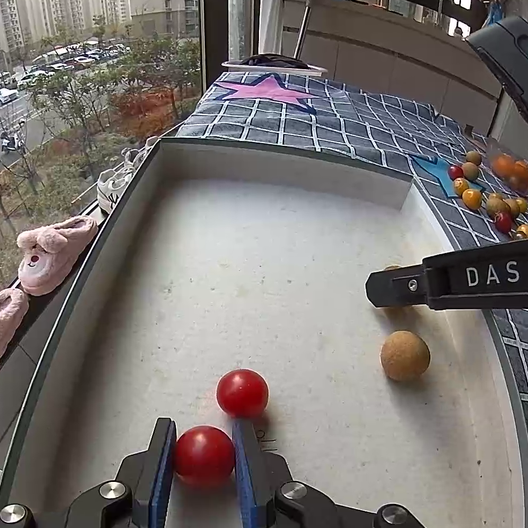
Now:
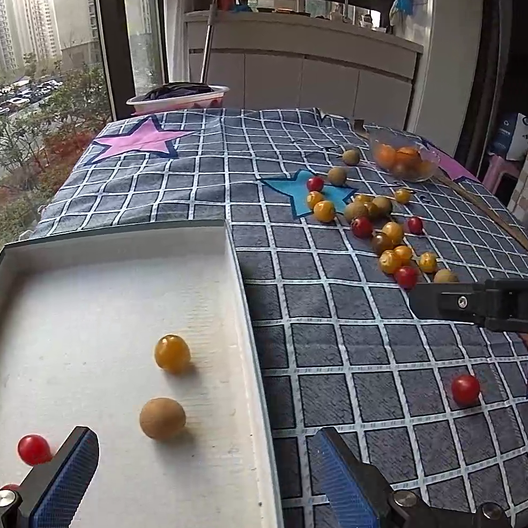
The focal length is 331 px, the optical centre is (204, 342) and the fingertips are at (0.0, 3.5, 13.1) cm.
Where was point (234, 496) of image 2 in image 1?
[460, 452]
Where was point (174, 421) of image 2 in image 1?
[421, 361]
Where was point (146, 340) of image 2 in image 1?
[348, 272]
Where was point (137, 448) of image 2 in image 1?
[370, 390]
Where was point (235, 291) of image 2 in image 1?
[437, 242]
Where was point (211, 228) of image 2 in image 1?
[398, 180]
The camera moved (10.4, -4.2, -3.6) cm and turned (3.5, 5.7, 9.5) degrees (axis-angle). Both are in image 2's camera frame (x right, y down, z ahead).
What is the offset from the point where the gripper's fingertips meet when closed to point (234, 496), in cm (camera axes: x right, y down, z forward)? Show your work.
In image 1: (460, 452)
Lens distortion: too large to triangulate
Depth by eye ~ 16.5 cm
Right of the camera ~ 1.6 cm
Down from the camera ~ 8.3 cm
From the fingertips = (right, down, depth) - fingertips = (1.6, 8.3, 16.5) - (0.0, 3.5, 13.1) = (1.6, 4.8, 3.4) cm
Between the fingers? no
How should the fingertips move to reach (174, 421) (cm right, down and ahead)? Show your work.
In image 1: (421, 361)
Lens distortion: too large to triangulate
Depth by eye ~ 17.3 cm
Right of the camera = (x - centre x) * depth / focal length = (174 - 204) * 17.3 / 331 = -1.6 cm
Down from the camera = (y - centre y) * depth / focal length = (421 - 342) * 17.3 / 331 = 4.1 cm
From the fingertips = (right, down, depth) - fingertips = (-1.6, 4.1, 17.3) - (0.0, 3.5, 13.1) = (-1.6, 0.6, 4.2) cm
Between the fingers? no
